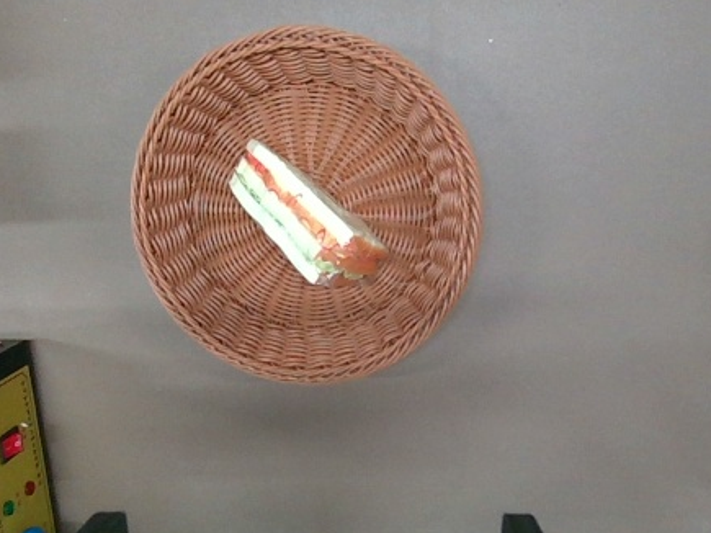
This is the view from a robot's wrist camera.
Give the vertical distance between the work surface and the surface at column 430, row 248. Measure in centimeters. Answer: 1.6cm
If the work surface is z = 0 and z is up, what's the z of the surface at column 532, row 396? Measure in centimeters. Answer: 0.0cm
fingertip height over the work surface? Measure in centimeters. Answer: 43.5cm
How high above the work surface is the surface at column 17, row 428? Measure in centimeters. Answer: 4.7cm
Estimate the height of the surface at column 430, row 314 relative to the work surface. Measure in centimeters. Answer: 4.9cm
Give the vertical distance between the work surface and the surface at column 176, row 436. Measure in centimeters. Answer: 0.0cm
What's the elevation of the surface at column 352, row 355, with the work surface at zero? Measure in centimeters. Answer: 3.9cm
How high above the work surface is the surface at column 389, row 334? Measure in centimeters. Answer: 3.5cm
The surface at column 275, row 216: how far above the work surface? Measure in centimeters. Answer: 8.1cm
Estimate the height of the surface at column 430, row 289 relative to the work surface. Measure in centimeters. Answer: 3.4cm
